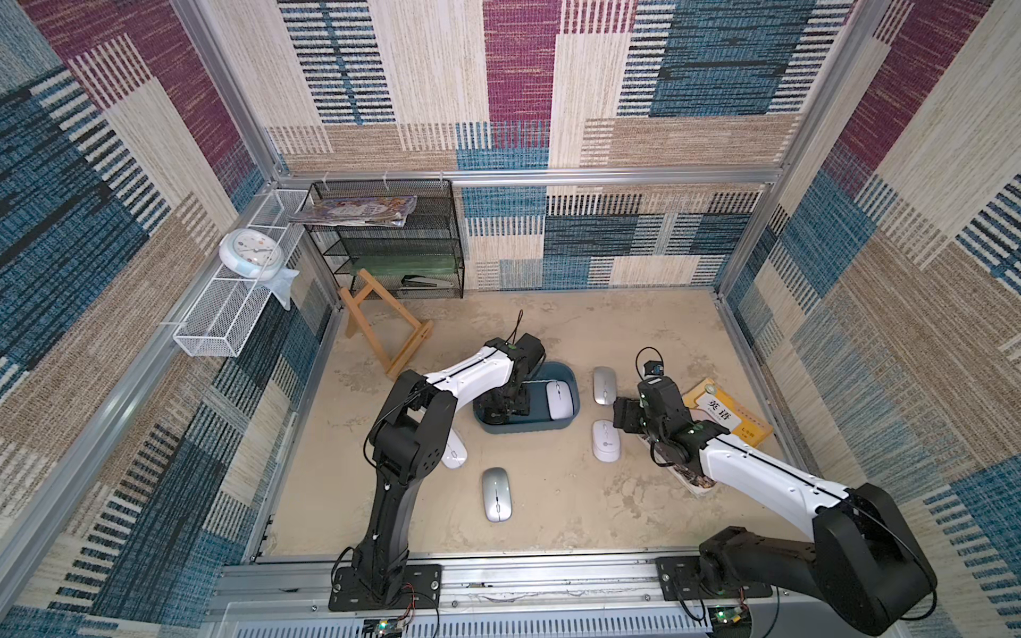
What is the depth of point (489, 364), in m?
0.672
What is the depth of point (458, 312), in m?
1.181
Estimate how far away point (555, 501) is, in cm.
85.0
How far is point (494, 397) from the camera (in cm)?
84.7
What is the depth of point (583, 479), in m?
0.878
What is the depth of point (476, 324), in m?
1.157
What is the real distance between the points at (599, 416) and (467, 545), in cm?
40.3
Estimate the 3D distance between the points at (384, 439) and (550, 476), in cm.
44.2
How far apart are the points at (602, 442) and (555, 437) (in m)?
0.107
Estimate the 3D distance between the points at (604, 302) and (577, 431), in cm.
42.9
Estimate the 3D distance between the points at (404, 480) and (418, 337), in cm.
54.9
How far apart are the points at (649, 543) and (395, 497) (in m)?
0.522
